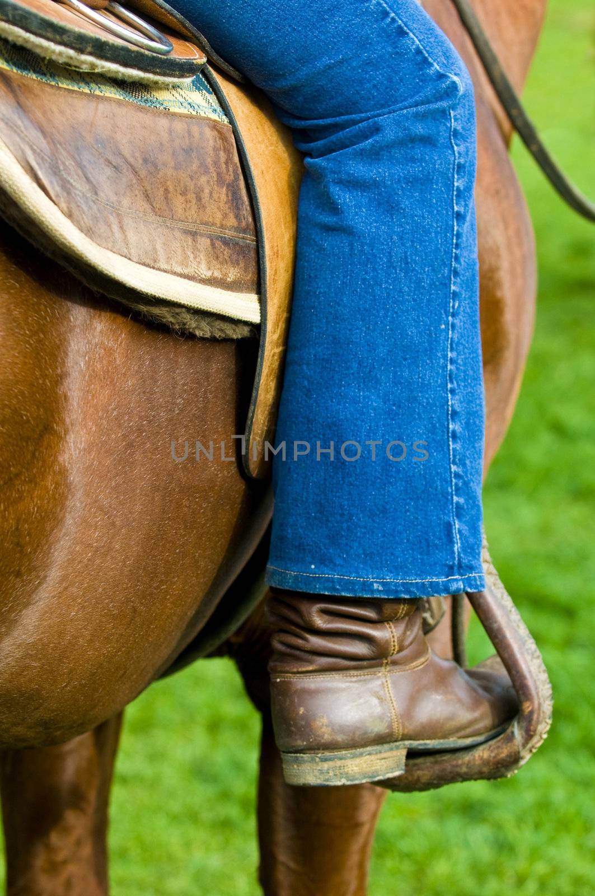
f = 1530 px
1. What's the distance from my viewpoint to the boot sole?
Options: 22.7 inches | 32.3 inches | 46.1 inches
46.1 inches
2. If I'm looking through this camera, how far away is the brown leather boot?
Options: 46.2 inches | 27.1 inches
46.2 inches
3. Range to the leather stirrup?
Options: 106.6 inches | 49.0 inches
49.0 inches
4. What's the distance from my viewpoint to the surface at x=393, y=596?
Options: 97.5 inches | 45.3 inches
45.3 inches
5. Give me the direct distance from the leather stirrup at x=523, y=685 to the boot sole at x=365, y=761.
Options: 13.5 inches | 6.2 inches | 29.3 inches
6.2 inches
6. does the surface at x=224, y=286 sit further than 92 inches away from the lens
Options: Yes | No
No
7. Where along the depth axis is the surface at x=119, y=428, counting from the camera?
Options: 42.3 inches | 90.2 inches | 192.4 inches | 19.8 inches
42.3 inches
